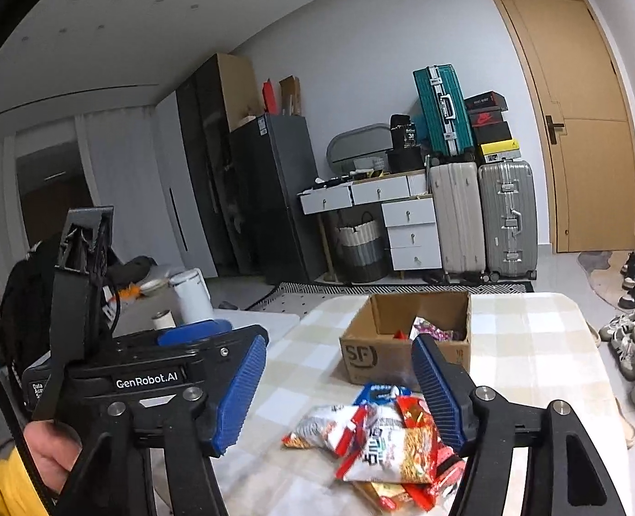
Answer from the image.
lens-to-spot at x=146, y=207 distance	3.19 m.
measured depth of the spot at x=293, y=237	2.39 m.
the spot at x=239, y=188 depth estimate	2.62 m.
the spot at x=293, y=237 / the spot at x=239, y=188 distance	0.80 m.
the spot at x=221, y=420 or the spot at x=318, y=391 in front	The spot at x=221, y=420.
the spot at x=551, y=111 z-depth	1.34 m.
